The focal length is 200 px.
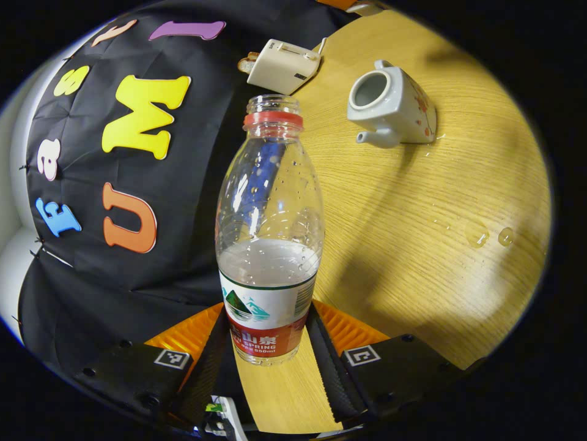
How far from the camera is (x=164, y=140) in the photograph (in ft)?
1.572

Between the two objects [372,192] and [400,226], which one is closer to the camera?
[400,226]

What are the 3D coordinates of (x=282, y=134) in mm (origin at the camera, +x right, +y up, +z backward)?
(-5, 49, -90)

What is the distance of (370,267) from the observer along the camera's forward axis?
17.3cm

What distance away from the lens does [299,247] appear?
95 millimetres

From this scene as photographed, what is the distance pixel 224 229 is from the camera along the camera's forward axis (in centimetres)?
9.2

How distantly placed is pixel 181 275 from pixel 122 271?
291mm

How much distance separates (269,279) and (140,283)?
86.3cm

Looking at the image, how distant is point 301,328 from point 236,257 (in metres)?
0.080

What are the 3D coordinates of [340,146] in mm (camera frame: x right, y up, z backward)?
(72, 123, -265)

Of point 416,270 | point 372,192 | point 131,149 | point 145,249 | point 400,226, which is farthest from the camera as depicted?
point 145,249

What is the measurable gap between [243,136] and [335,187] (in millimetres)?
448

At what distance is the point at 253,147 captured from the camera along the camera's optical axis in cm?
8.9

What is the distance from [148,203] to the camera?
0.536m

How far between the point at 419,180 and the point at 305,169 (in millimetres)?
118

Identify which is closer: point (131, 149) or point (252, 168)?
point (252, 168)

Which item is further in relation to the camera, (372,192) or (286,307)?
(372,192)

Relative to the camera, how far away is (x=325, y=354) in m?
0.078

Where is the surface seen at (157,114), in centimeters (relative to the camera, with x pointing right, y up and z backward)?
(-42.6, 40.6, -43.3)

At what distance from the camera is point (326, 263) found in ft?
0.774

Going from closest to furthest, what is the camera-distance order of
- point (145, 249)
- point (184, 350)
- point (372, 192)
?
point (184, 350)
point (372, 192)
point (145, 249)

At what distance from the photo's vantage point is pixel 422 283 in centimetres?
11.9

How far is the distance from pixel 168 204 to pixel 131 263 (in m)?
0.350
